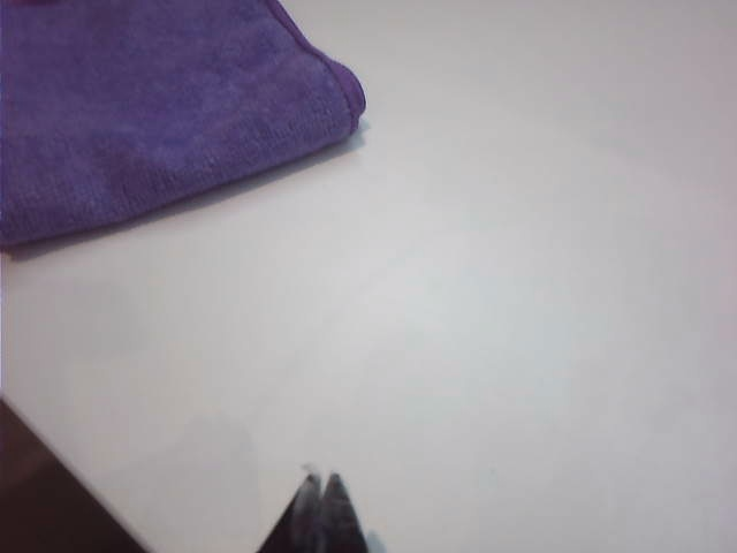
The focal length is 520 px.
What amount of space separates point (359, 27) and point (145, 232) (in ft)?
0.56

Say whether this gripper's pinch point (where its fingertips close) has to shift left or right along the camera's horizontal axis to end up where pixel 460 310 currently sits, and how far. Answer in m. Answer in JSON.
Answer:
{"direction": "right", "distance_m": 0.038}

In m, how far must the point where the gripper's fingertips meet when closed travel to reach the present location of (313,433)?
0.06

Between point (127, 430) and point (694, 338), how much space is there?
0.18 m

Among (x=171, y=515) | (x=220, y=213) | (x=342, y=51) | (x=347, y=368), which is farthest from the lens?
(x=342, y=51)

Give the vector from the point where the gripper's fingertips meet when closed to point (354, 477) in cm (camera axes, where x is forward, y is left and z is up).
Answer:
(4.9, -0.3, -1.9)

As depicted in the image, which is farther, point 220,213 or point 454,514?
point 220,213

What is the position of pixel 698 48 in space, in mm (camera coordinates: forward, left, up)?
(287, -177, 124)

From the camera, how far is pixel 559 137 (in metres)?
0.24

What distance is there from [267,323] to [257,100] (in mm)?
101

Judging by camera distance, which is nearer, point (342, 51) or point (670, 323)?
point (670, 323)

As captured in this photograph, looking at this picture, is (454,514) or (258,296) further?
(258,296)

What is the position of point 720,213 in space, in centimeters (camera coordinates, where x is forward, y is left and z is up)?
(21.0, -13.8, 2.4)

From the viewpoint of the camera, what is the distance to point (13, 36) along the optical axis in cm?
24.5

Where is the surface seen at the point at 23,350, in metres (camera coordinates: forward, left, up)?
(0.165, 0.111, -0.024)

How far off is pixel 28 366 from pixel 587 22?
31.7cm

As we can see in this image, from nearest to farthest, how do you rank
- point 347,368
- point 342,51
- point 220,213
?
point 347,368, point 220,213, point 342,51

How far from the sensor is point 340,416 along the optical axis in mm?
155

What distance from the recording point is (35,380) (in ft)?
0.52

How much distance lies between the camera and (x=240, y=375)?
0.535 ft

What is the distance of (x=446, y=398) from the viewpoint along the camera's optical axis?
160mm

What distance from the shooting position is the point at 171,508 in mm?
139

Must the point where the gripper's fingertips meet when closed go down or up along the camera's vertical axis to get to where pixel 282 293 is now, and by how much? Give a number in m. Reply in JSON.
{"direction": "up", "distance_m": 0.031}

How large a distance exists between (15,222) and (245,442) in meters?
0.11

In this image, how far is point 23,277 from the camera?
183 mm

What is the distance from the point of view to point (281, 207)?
0.21 metres

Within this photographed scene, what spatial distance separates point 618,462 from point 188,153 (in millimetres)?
180
